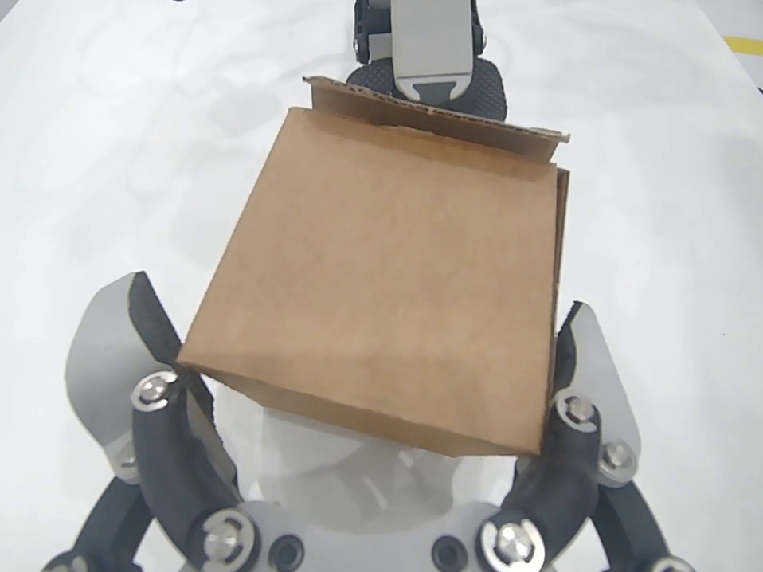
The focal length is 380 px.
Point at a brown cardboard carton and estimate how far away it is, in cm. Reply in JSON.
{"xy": [389, 287], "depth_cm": 9.4}
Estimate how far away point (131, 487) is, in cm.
7.8
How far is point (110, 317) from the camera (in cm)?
8.8
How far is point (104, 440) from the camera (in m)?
0.08
